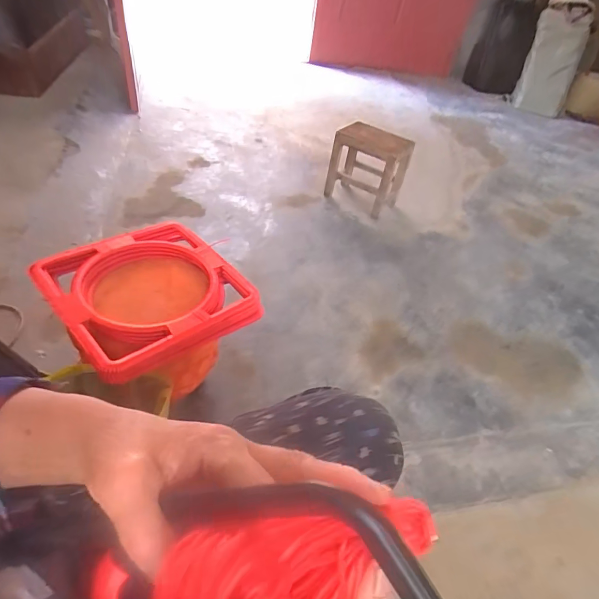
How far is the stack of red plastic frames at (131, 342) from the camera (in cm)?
80.3
